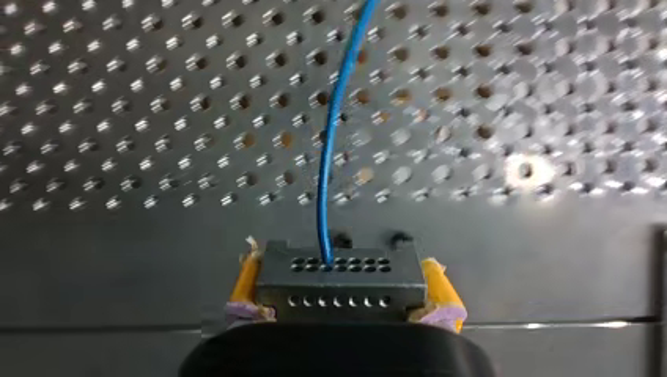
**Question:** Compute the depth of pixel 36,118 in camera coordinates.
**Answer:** 9.6 inches

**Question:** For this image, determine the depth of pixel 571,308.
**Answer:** 9.6 inches

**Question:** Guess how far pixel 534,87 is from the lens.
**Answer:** 9.2 inches

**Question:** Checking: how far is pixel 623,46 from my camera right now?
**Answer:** 9.0 inches

